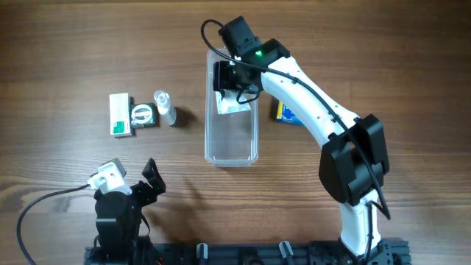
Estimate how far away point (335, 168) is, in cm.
47.9
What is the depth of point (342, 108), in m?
0.508
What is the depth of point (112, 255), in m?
0.594
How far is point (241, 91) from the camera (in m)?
0.779
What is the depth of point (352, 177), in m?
0.497
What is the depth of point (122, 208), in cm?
58.6
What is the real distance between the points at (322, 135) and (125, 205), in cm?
35.9
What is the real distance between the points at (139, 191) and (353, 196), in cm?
42.9
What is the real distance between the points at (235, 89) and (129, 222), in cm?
35.9
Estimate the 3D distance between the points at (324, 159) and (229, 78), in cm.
33.9
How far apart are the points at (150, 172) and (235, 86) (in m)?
0.267
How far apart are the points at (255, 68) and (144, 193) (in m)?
0.357
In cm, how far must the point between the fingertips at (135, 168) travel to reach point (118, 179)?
4.8
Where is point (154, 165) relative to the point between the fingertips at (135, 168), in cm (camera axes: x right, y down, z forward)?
5.2, -0.7, -1.9
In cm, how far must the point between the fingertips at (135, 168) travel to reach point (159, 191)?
9.9
